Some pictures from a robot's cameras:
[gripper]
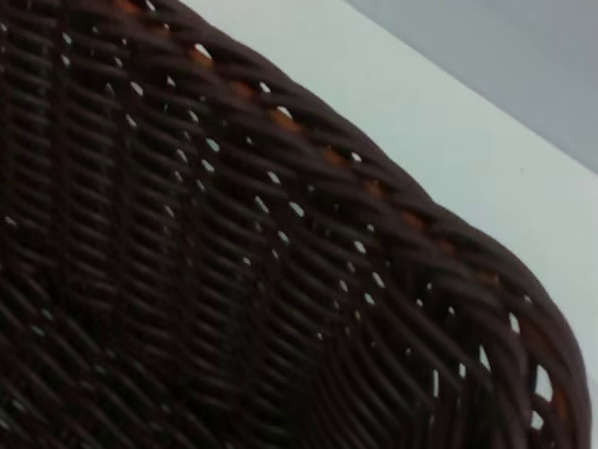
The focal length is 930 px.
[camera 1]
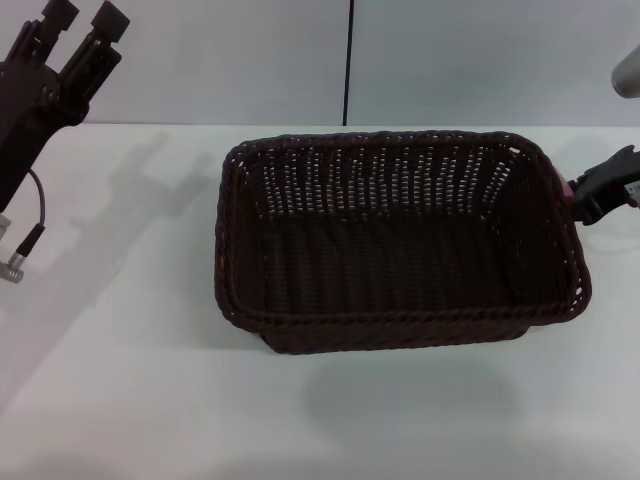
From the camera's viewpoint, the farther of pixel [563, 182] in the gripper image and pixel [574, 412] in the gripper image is pixel [563, 182] in the gripper image.
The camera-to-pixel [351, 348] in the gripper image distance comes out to 19.4 cm.
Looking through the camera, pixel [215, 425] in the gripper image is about 23.7 cm away.
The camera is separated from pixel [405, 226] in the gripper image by 17.2 cm.
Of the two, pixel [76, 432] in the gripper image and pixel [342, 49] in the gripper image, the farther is pixel [342, 49] in the gripper image.
